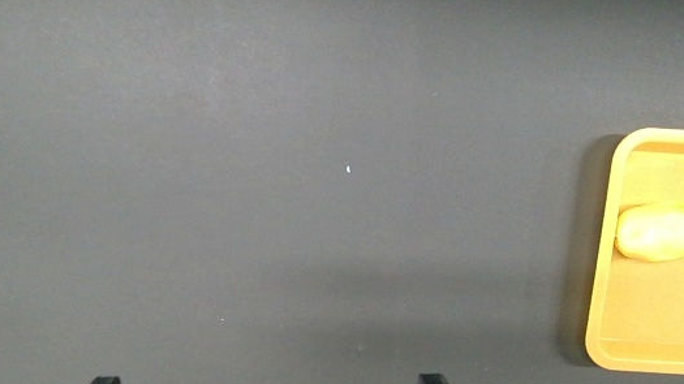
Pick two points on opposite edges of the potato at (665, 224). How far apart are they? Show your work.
Actual size ~ 6.0 cm
Opposite edges: (665, 203), (665, 260)
Size in pixels = 260 - 203 = 57 px
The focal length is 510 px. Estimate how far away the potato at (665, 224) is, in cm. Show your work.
Distance = focal length * actual size / size in pixels = 510 * 6.0 / 57 = 53.7 cm
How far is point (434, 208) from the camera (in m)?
0.555
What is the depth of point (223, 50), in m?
0.531
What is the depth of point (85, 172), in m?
0.550
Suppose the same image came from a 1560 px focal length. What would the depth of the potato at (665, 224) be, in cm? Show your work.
Distance = focal length * actual size / size in pixels = 1560 * 6.0 / 57 = 164.2 cm
